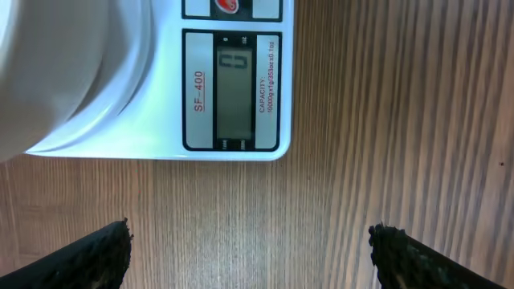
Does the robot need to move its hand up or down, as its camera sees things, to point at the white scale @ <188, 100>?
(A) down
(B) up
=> B
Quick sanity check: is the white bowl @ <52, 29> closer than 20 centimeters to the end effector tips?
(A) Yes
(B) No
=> A
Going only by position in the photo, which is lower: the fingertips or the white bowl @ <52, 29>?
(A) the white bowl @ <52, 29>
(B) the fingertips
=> B
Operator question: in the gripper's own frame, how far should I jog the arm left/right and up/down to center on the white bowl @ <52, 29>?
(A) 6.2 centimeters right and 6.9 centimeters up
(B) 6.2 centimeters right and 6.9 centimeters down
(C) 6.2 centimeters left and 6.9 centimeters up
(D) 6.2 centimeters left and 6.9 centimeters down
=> C
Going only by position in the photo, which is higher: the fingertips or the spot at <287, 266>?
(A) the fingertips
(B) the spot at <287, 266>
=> A
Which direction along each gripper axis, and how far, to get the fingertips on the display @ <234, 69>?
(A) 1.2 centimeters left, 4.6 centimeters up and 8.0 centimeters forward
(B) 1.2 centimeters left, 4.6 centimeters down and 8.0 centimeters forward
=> A
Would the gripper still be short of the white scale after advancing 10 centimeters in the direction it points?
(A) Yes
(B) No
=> B
